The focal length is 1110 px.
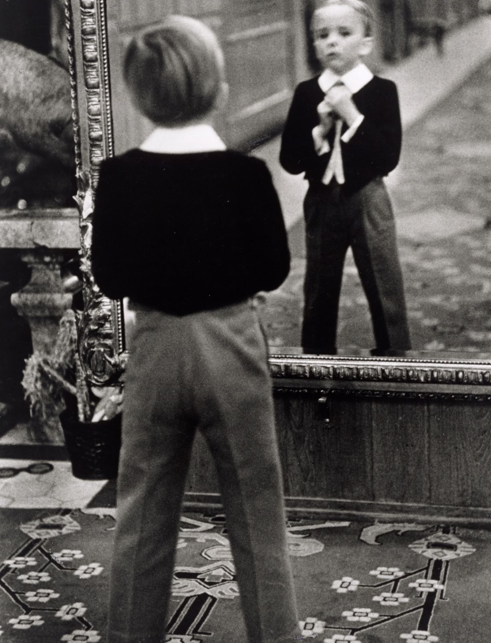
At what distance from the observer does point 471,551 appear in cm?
353

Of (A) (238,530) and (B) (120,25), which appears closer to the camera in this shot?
(A) (238,530)

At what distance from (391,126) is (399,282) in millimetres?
495

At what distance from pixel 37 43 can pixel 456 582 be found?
2304 mm

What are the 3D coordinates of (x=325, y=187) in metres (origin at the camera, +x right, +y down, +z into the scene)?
(0.25, -0.42, 3.50)

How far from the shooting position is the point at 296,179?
3.50 meters

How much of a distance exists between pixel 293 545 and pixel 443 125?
1423 mm

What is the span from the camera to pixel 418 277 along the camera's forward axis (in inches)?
139

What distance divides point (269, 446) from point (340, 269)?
1080mm

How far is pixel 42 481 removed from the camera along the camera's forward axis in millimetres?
4154

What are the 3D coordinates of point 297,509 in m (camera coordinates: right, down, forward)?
(0.18, 0.65, 3.86)

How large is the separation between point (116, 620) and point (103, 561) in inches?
31.5

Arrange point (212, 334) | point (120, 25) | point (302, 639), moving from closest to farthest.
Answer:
1. point (212, 334)
2. point (302, 639)
3. point (120, 25)

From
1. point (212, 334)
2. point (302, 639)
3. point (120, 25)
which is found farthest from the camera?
point (120, 25)

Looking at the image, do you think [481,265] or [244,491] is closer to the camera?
[244,491]

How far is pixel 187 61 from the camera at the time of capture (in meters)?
2.52

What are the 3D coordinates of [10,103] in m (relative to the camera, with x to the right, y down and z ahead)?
(-0.84, -0.78, 3.96)

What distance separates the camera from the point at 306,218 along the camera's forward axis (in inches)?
139

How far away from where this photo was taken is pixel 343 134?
136 inches

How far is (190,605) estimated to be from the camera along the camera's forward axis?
3.25m

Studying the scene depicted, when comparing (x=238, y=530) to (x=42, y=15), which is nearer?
(x=238, y=530)

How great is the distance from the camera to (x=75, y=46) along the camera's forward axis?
12.1 feet

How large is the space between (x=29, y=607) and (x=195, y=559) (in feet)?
1.83
